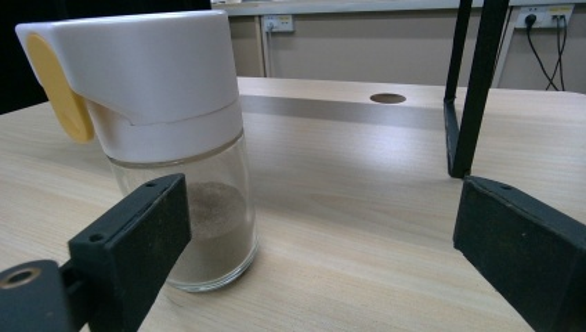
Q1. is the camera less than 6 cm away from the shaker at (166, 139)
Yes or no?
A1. no

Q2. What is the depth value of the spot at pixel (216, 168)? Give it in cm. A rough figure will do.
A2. Estimated at 15 cm.

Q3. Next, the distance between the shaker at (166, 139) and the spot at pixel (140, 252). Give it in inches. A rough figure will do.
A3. About 3 in.

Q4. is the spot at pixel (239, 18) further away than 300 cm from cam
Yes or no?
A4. no

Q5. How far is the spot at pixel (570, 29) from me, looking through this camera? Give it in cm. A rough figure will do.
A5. It's 106 cm away.

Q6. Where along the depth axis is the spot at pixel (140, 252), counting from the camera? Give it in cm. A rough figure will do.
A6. Around 7 cm.

